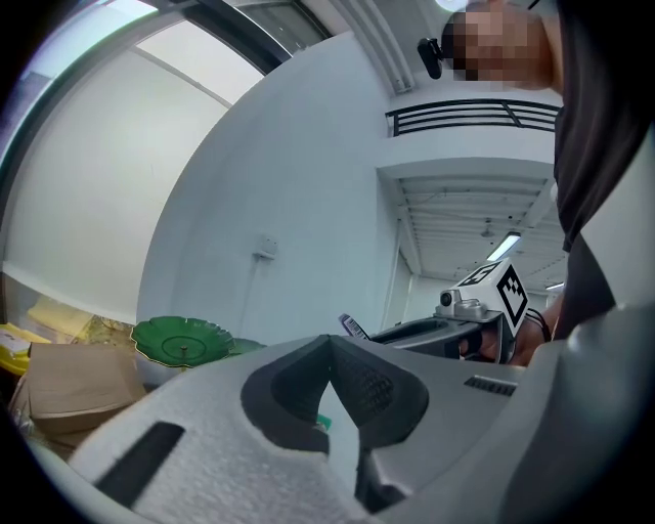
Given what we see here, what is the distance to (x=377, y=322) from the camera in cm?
185.4

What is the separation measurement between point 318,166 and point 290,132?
234 millimetres

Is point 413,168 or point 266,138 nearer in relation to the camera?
point 266,138

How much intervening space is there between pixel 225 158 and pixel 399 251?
3.53m

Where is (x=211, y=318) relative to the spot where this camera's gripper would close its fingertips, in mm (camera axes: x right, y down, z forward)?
(-398, 147, 328)

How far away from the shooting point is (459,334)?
0.11m

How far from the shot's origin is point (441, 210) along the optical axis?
1989 mm

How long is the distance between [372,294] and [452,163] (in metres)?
1.49

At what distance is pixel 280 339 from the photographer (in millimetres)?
679

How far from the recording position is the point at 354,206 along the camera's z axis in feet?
3.67

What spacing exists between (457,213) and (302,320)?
8.614 feet

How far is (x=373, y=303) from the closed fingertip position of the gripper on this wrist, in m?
1.66

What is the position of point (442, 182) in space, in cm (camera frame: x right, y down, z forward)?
(143.2, -95.5, 151.8)

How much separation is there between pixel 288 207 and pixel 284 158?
22.5 centimetres

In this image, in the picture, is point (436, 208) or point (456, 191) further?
point (436, 208)

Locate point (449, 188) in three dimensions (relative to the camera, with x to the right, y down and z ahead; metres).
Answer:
(1.571, -0.908, 1.552)

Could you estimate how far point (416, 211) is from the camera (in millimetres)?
2251

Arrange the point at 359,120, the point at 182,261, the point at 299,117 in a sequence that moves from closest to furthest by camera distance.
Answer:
the point at 182,261 < the point at 299,117 < the point at 359,120

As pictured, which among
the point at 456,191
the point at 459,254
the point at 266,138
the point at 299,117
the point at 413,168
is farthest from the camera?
the point at 459,254

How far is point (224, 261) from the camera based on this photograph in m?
0.47

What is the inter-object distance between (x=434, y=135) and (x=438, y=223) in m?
1.65

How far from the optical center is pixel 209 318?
1.416 ft

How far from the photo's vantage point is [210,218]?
1.360ft

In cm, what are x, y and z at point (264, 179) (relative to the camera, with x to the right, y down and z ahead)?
(-24.3, -31.9, 54.8)

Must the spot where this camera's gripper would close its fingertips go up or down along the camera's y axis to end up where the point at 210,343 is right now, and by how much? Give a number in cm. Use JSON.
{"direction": "down", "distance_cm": 9.2}

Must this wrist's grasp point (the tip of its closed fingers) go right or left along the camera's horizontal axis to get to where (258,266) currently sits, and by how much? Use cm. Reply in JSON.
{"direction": "left", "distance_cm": 27.3}
